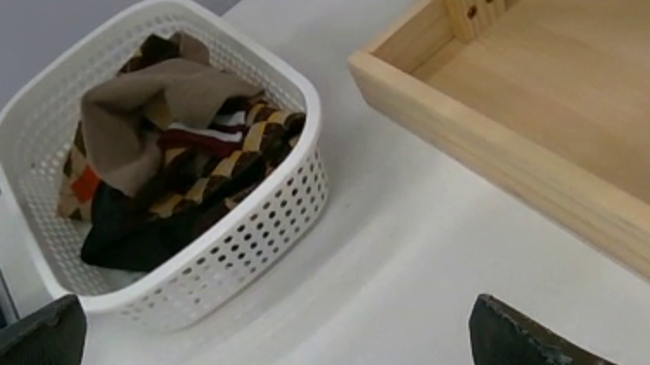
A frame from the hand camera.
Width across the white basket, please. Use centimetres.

23.8 cm.

